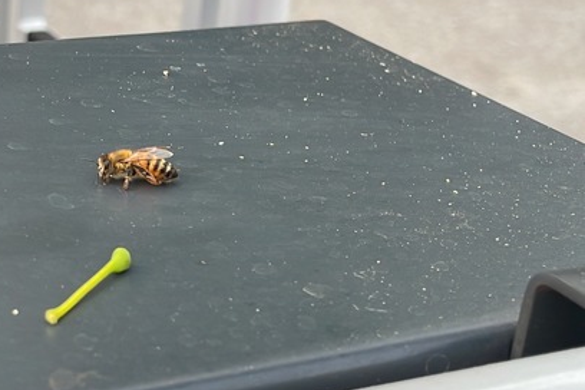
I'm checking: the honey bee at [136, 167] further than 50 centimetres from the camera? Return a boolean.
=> false
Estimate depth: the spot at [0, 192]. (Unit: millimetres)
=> Looks like 303 millimetres.
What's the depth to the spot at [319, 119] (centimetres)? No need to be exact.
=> It's 34 centimetres away.
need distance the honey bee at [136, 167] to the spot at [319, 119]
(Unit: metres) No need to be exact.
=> Approximately 0.05 metres.
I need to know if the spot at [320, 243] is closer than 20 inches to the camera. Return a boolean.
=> true
